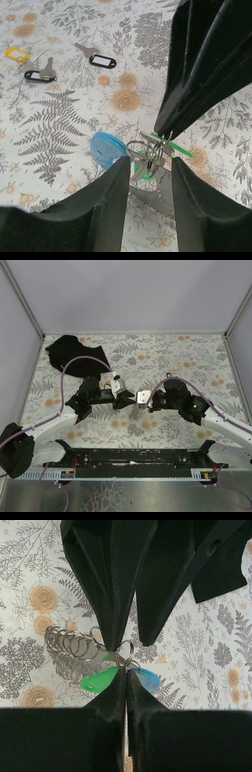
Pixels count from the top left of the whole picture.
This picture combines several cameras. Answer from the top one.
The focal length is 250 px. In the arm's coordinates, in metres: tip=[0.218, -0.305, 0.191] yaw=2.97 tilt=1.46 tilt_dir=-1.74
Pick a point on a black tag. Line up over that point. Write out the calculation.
Black tag: pixel (101, 61)
Going straight down, the gripper lands at: (151, 226)
Error right in the image ≈ -0.088 m
Error up in the image ≈ 0.266 m
Image right, in the arm's axes = (cos(yaw), sin(yaw)) = (cos(2.97), sin(2.97)) = (-0.985, 0.171)
Image up, in the arm's axes = (-sin(yaw), cos(yaw)) = (-0.171, -0.985)
Move = error right × image right + error up × image up = -0.088 × (-0.985, 0.171) + 0.266 × (-0.171, -0.985) = (0.041, -0.277) m
Target = tip + move = (0.218, -0.305) + (0.041, -0.277) = (0.259, -0.582) m
Distance to move = √(0.041² + (-0.277)²) = 0.280 m
Lined up already (within 0.02 m)? 0.280 ≥ 0.02, so no
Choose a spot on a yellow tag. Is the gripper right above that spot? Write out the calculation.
Yellow tag: pixel (16, 54)
Going straight down, the gripper lands at: (151, 226)
Error right in the image ≈ -0.241 m
Error up in the image ≈ 0.285 m
Image right, in the arm's axes = (cos(yaw), sin(yaw)) = (cos(2.97), sin(2.97)) = (-0.985, 0.171)
Image up, in the arm's axes = (-sin(yaw), cos(yaw)) = (-0.171, -0.985)
Move = error right × image right + error up × image up = -0.241 × (-0.985, 0.171) + 0.285 × (-0.171, -0.985) = (0.189, -0.322) m
Target = tip + move = (0.218, -0.305) + (0.189, -0.322) = (0.407, -0.627) m
Distance to move = √(0.189² + (-0.322)²) = 0.373 m
Lined up (within 0.02 m)? 0.373 ≥ 0.02, so no
